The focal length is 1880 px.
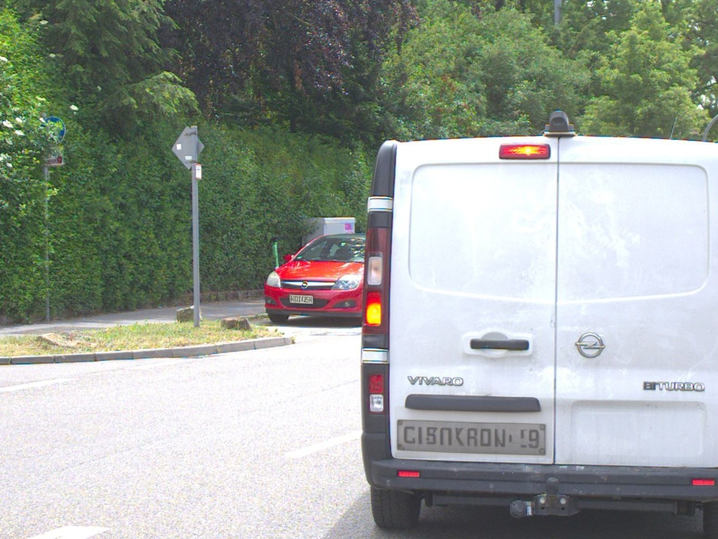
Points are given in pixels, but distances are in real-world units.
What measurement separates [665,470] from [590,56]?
147 feet

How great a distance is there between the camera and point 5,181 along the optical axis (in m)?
26.6

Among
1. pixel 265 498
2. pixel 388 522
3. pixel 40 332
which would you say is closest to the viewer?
pixel 388 522

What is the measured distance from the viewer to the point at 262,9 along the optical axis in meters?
32.3

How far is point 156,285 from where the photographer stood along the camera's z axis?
3080 centimetres

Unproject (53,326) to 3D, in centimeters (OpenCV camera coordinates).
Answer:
(-442, 82, 2704)

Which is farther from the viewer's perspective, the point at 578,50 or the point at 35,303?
the point at 578,50

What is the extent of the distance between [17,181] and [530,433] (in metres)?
19.2

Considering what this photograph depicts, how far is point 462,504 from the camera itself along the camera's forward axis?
8496 mm

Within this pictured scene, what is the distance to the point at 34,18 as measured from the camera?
3013 centimetres

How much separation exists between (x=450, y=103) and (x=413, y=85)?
0.98m

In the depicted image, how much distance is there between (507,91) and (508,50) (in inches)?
43.8

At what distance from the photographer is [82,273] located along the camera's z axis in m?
28.4

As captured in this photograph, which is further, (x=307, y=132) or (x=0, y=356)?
(x=307, y=132)

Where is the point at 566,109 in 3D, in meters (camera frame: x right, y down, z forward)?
(5.47, -4.19, 49.44)

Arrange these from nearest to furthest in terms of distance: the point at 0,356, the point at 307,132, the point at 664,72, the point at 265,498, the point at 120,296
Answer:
the point at 265,498, the point at 0,356, the point at 120,296, the point at 307,132, the point at 664,72

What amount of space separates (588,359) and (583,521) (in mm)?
706

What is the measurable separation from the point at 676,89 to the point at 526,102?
12.6 feet

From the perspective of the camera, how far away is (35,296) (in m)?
27.2

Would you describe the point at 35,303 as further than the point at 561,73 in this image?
No

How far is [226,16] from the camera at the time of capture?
3583 cm

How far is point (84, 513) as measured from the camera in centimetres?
987

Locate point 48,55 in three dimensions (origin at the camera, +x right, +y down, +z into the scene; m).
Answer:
(-4.81, -3.29, 28.98)
